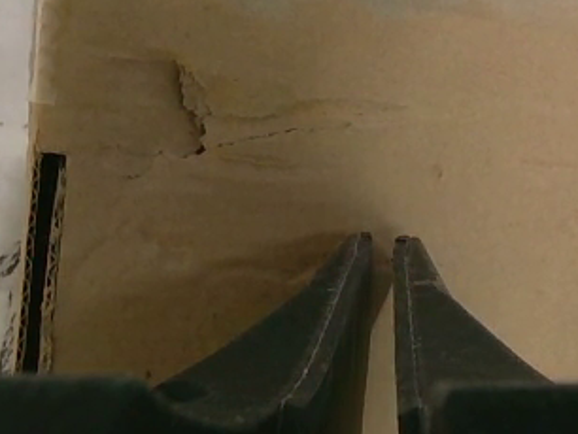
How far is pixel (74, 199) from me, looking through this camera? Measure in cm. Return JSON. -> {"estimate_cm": 13.6}
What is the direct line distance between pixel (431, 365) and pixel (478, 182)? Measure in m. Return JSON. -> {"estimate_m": 0.086}
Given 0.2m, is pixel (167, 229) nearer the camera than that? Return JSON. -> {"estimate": true}
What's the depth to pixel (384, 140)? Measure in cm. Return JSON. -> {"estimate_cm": 15.4}
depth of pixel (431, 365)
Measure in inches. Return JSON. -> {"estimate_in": 3.2}
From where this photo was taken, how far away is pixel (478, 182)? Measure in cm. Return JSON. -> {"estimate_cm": 16.1}
